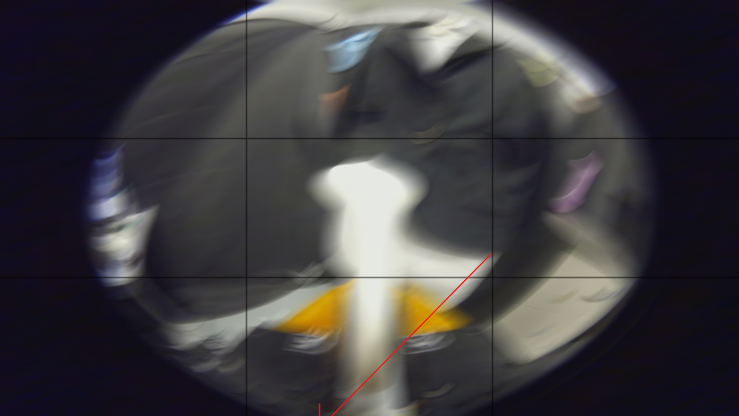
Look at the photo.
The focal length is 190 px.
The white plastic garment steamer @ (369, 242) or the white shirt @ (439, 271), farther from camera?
the white shirt

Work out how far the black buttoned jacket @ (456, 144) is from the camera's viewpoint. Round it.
0.27 meters

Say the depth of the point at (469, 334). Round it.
0.06 meters

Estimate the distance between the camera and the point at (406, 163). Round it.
0.31 meters

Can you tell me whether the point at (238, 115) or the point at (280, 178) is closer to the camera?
the point at (238, 115)

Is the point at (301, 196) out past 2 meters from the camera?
nope

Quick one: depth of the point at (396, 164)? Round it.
0.31 meters

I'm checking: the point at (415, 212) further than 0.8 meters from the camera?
nope

